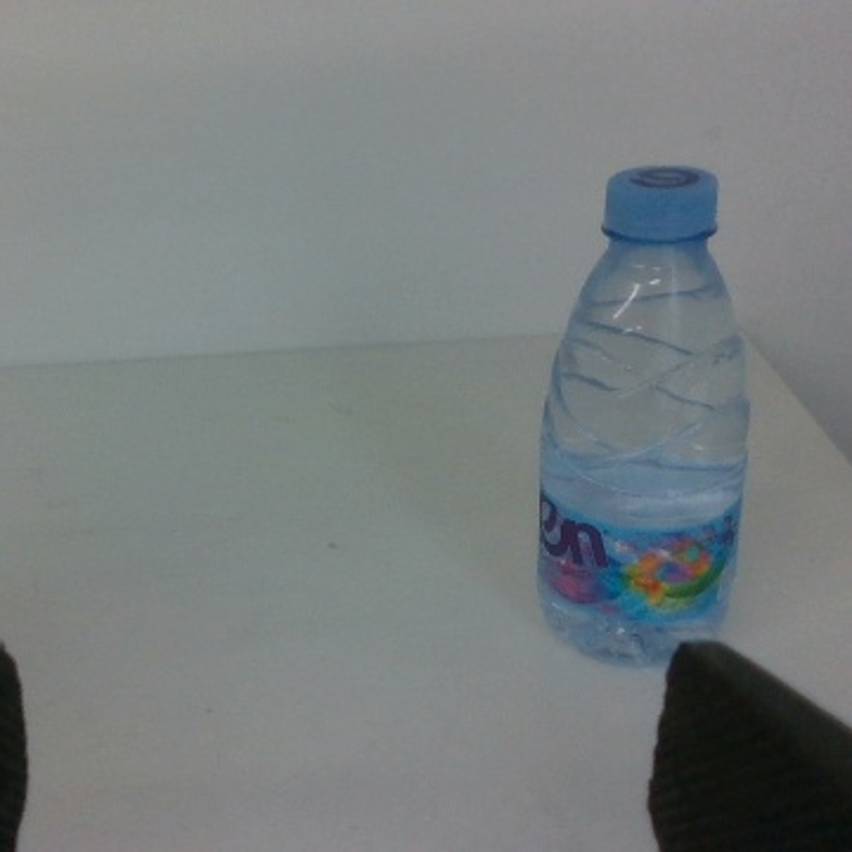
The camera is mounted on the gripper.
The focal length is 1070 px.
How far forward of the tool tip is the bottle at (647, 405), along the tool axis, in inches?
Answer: Around 8.5 in to go.
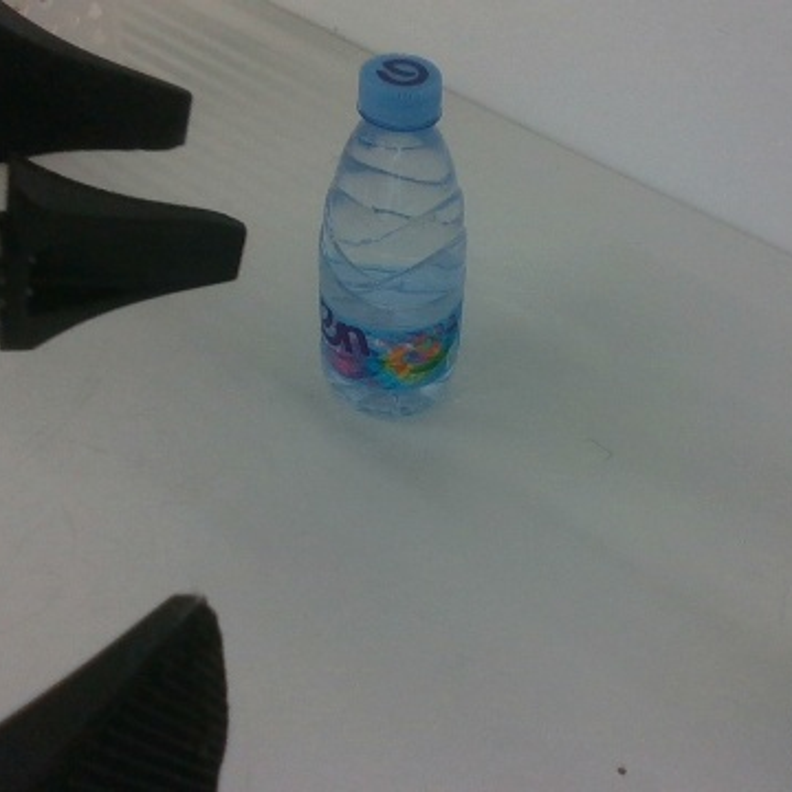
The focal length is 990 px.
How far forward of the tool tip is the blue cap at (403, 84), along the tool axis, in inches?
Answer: Around 11.5 in to go.
